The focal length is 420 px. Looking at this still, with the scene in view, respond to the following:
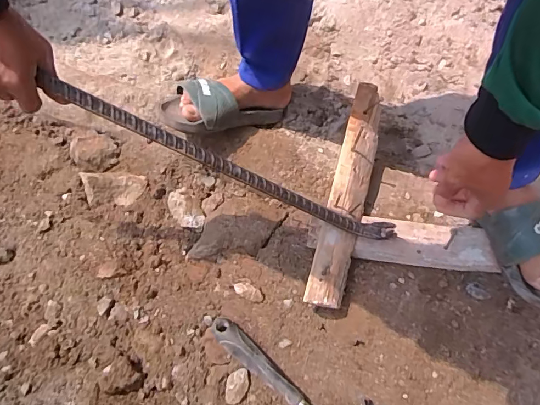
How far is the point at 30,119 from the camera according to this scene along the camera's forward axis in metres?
0.836

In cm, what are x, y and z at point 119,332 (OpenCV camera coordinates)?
(-22.1, 19.2, 61.2)

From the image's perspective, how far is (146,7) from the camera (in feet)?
3.308

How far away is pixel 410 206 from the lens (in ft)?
2.266

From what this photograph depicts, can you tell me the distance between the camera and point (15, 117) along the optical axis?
0.839 metres

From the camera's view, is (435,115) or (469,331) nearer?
(469,331)

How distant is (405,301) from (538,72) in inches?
15.67

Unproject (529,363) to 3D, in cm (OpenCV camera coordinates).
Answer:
(36.3, 22.5, 58.2)

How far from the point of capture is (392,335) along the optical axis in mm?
590

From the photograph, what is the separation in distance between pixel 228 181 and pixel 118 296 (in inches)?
10.47

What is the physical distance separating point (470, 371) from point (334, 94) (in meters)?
0.564

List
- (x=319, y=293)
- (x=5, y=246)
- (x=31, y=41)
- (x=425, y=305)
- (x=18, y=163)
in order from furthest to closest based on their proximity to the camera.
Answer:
(x=18, y=163) → (x=5, y=246) → (x=425, y=305) → (x=319, y=293) → (x=31, y=41)

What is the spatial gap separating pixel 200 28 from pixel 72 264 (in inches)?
23.08

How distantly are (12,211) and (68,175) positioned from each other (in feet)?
0.361

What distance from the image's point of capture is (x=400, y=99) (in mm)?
859

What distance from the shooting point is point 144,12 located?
3.289 feet

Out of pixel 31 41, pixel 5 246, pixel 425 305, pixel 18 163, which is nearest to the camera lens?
pixel 31 41

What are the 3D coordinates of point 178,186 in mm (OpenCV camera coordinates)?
(-166, -28, 756)

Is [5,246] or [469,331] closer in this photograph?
[469,331]

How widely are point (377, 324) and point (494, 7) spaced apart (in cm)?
78.2

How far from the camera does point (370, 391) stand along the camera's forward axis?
55.7 cm

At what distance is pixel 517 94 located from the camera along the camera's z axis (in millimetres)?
328
